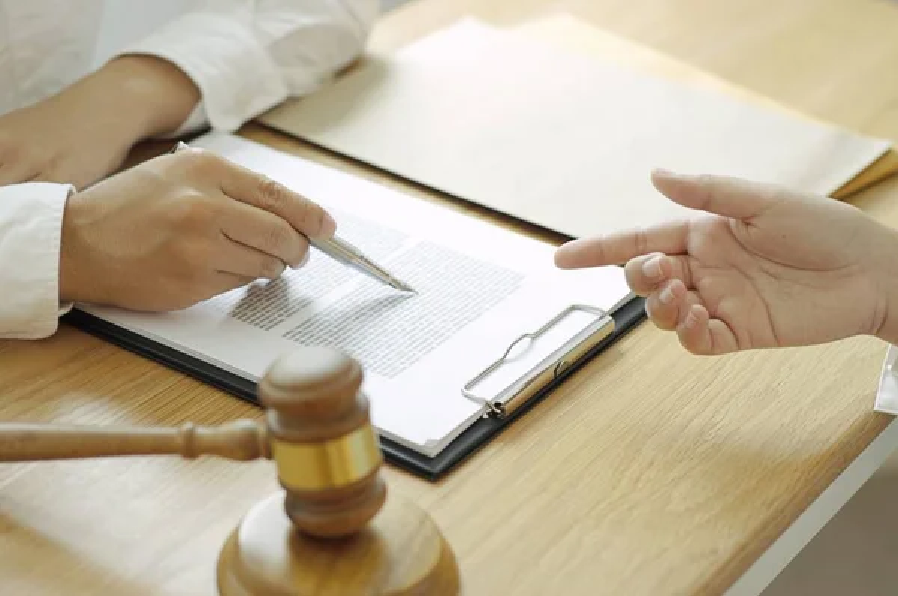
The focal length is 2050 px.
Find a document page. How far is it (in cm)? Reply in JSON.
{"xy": [382, 318], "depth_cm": 105.4}
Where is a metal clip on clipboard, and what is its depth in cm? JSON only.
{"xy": [545, 366], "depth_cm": 100.7}
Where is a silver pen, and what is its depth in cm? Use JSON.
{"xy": [346, 252], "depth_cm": 107.7}
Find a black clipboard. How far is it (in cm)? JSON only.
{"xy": [391, 447], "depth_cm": 96.7}
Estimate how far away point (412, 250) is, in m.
1.113
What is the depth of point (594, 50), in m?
1.382
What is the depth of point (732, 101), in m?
1.291
